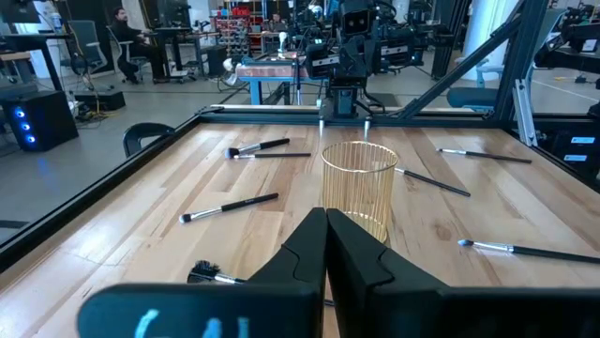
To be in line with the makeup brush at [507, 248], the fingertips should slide 21.5 centimeters right.
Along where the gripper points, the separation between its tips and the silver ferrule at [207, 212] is 26.3 centimeters.
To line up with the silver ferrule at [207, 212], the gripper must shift left.
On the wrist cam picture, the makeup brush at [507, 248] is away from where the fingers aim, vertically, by 13.7 centimeters down.
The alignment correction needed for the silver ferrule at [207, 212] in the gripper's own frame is 13.7 centimeters left and 13.3 centimeters down.
